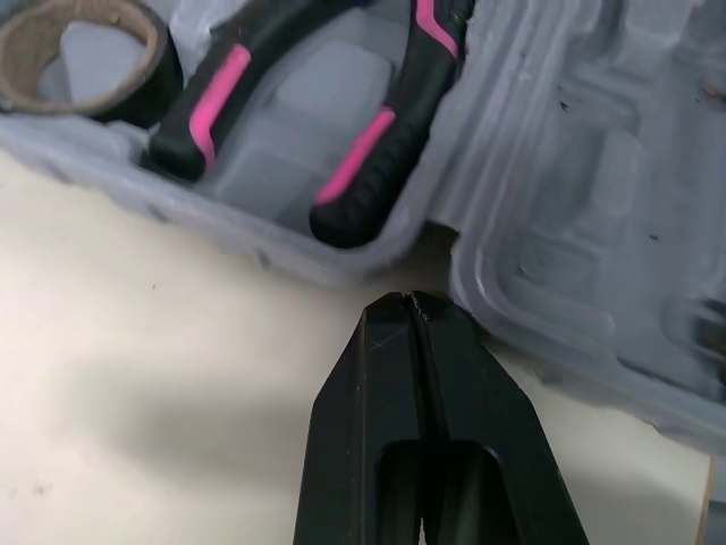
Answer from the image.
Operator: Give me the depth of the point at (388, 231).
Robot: about 9.0 cm
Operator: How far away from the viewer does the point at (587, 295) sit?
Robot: about 10.1 cm
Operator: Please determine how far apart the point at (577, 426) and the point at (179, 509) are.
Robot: about 8.3 cm
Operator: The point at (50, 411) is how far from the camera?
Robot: about 8.8 cm
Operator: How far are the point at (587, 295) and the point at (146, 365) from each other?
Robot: about 9.9 cm
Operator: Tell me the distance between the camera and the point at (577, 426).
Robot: about 9.4 cm
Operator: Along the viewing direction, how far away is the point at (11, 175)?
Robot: about 10.2 cm
